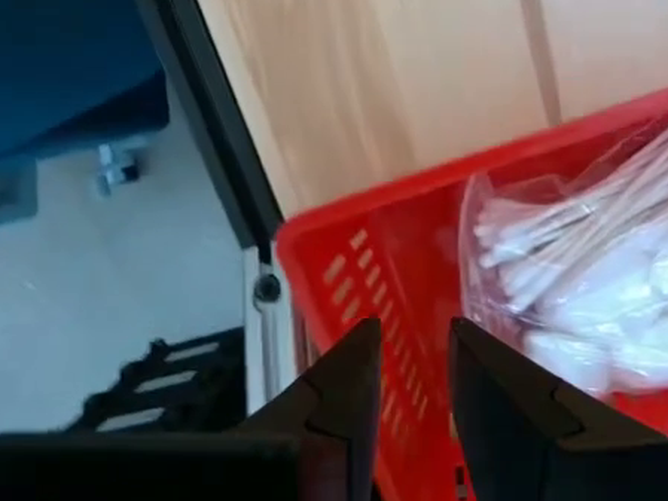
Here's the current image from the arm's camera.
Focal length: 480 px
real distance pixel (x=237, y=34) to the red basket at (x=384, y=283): 0.096 meters
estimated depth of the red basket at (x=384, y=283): 0.165 meters
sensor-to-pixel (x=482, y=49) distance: 0.150 meters
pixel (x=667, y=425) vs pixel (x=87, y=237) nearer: Pixel (x=667, y=425)
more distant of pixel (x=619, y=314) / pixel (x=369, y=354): Pixel (x=619, y=314)
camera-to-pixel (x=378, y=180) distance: 0.170 meters
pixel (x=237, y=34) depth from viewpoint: 0.163 meters
